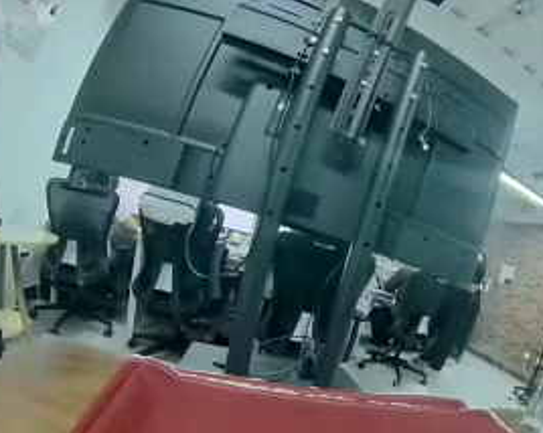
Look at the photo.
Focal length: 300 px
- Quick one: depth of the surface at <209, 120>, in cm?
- Estimated at 81 centimeters.
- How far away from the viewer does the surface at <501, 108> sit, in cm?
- The surface at <501, 108> sits about 91 centimeters away.
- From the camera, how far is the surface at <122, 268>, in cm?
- Roughly 277 centimeters.
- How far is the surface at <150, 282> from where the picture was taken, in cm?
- 197 centimeters, roughly.
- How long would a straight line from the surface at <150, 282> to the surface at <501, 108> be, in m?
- About 2.01 meters, straight-line.
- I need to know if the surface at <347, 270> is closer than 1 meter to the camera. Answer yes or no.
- Yes
